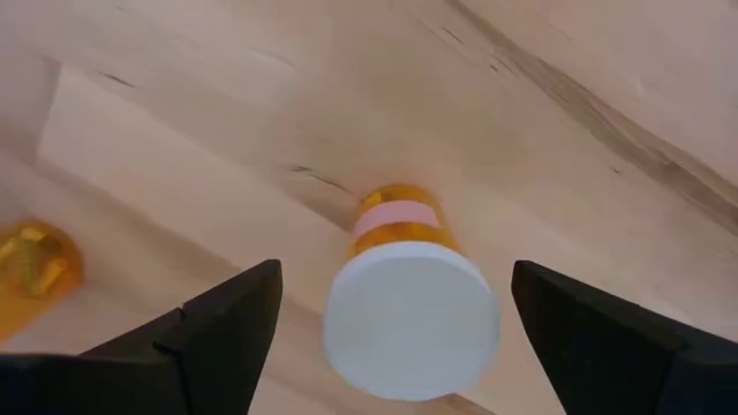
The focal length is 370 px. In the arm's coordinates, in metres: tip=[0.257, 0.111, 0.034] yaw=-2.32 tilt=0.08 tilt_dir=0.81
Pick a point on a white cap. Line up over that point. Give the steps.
White cap: pixel (411, 334)
Spot straight below the gripper: (402, 273)
Offset right in the image ~ 0.002 m
Offset up in the image ~ -0.005 m
Image right, in the arm's axes = (cos(yaw), sin(yaw)) = (cos(-2.32), sin(-2.32)) = (-0.681, -0.732)
Image up, in the arm's axes = (-sin(yaw), cos(yaw)) = (0.732, -0.681)
Move = offset right * image right + offset up * image up = 0.002 * (-0.681, -0.732) + (-0.005) * (0.732, -0.681) = (-0.005, 0.002) m
New position = tip + move = (0.257, 0.111) + (-0.005, 0.002) = (0.252, 0.113) m
Length of the move = sqrt((-0.005)**2 + 0.002**2) = 0.005 m
Lined up already (within 0.02 m)? 0.005 < 0.02, so yes
